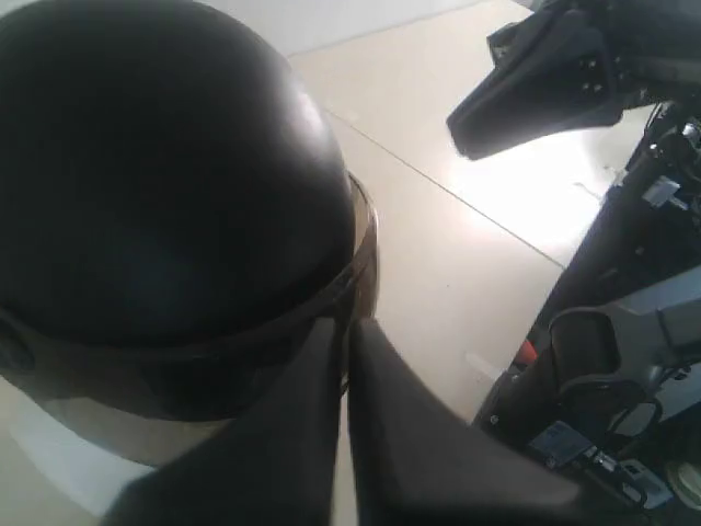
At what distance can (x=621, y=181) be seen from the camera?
107.2 cm

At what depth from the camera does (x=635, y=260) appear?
3.997 feet

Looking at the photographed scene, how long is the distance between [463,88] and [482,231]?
47.9cm

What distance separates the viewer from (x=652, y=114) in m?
1.398

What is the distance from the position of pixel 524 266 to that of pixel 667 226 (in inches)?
18.24

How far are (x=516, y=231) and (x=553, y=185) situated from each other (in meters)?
0.200

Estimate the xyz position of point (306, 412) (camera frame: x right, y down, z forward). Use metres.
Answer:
(-0.006, 0.025, 0.078)

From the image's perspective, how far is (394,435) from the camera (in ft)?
0.234

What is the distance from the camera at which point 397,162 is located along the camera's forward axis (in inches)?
36.86

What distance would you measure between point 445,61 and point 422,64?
0.079 metres

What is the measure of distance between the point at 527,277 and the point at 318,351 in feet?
2.550

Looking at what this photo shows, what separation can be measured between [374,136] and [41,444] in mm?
693

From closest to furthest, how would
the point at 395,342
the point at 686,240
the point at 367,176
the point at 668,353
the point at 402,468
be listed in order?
the point at 402,468, the point at 668,353, the point at 395,342, the point at 367,176, the point at 686,240

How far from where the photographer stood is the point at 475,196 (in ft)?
3.068

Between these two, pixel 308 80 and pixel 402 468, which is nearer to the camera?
pixel 402 468

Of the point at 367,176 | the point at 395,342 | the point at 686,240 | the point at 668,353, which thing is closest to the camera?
the point at 668,353

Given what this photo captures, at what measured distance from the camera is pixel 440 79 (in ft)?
3.988

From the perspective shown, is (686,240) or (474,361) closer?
(474,361)

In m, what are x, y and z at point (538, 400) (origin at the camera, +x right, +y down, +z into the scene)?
(0.193, 0.165, 0.551)

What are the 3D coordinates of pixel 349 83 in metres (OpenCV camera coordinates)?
(0.004, -0.307, 1.075)

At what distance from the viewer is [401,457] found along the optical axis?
6.4cm

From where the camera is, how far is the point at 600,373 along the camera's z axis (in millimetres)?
497

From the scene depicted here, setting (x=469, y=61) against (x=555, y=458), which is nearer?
(x=555, y=458)
